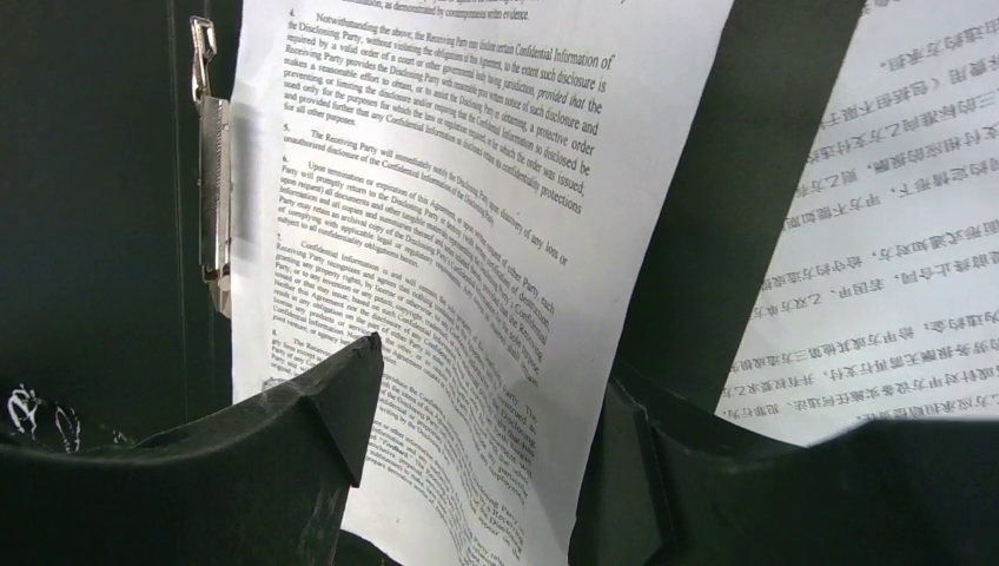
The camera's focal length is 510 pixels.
Is the gripper lined up with the sheet at x=460, y=130 to within 5 cm?
yes
Depth of the clip at x=213, y=106 from the viewer, in cm?
Roughly 20.9 cm from the viewpoint.
Where is the clip at x=213, y=106 left-right relative to the gripper fingers, and how far, in cm?
Roughly 10.9 cm left for the clip at x=213, y=106.
how far ahead along the gripper direction is the sheet at x=460, y=130
Use cm.
8.0 cm.
